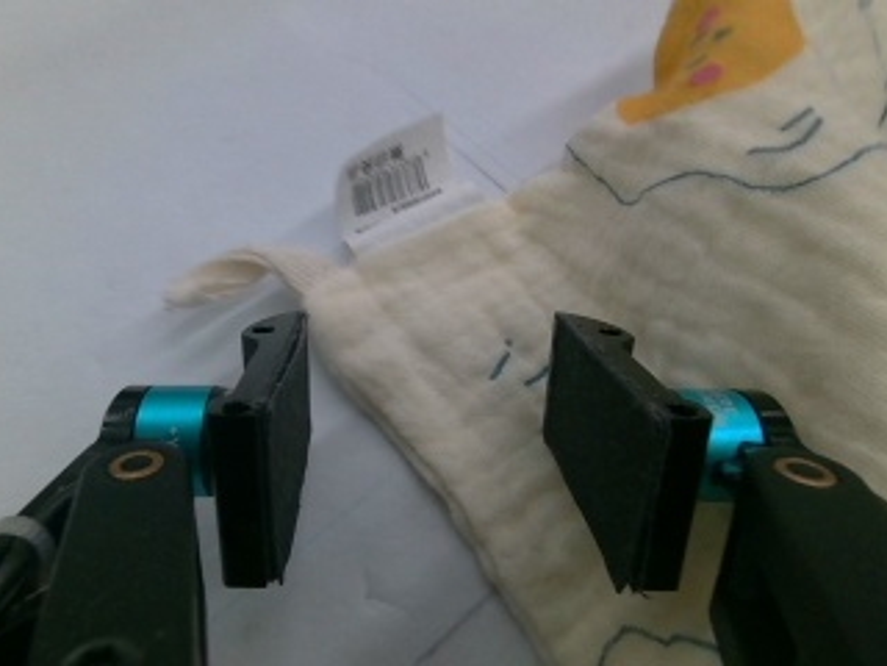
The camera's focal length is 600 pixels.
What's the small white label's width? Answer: 27 mm
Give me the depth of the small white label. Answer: 126 mm
